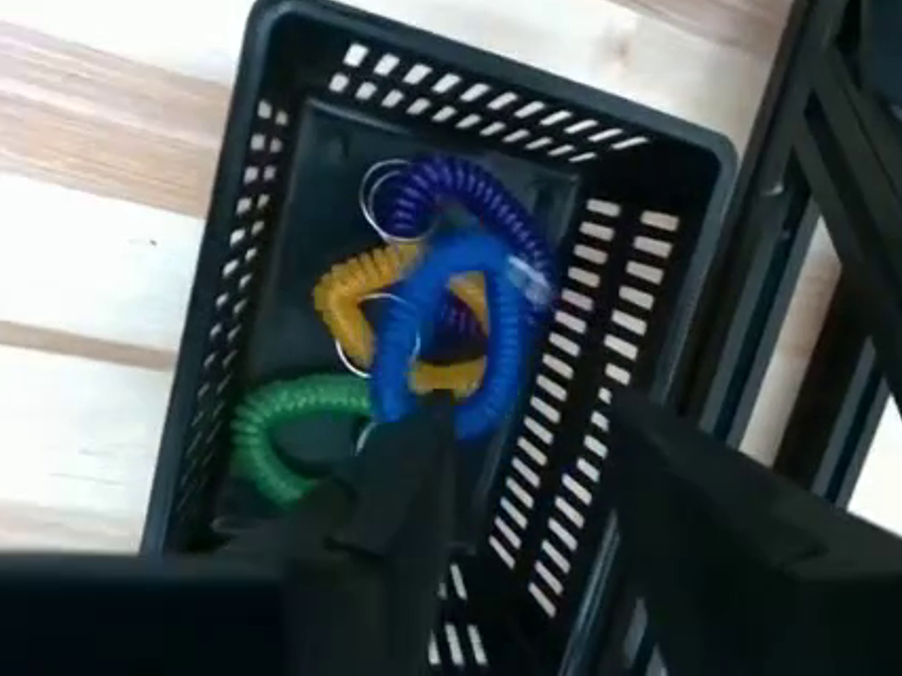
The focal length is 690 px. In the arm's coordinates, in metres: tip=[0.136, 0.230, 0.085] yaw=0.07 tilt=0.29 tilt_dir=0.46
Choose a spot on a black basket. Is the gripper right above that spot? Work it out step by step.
Black basket: at (362, 91)
Spot straight below the gripper: (437, 307)
Error right in the picture: about -0.016 m
Error up in the picture: about 0.052 m
Picture right, in the arm's axes = (cos(yaw), sin(yaw)) = (cos(0.07), sin(0.07)) = (0.998, 0.070)
Picture up, in the arm's axes = (-sin(yaw), cos(yaw)) = (-0.070, 0.998)
Move = error right * picture right + error up * picture up = -0.016 * (0.998, 0.070) + 0.052 * (-0.070, 0.998) = (-0.020, 0.051) m
Goal = tip + move = (0.136, 0.230) + (-0.020, 0.051) = (0.116, 0.281) m
Distance to move = sqrt((-0.020)^2 + 0.051^2) = 0.055 m
Lined up (within 0.02 m)? 0.055 >= 0.02, so no
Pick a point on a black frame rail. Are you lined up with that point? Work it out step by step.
Black frame rail: at (877, 113)
Spot straight below the gripper: (437, 307)
Error right in the picture: about 0.119 m
Error up in the picture: about 0.048 m
Picture right, in the arm's axes = (cos(yaw), sin(yaw)) = (cos(0.07), sin(0.07)) = (0.998, 0.070)
Picture up, in the arm's axes = (-sin(yaw), cos(yaw)) = (-0.070, 0.998)
Move = error right * picture right + error up * picture up = 0.119 * (0.998, 0.070) + 0.048 * (-0.070, 0.998) = (0.115, 0.056) m
Goal = tip + move = (0.136, 0.230) + (0.115, 0.056) = (0.251, 0.286) m
Distance to move = sqrt(0.115^2 + 0.056^2) = 0.128 m
Lined up (within 0.02 m)? 0.128 >= 0.02, so no
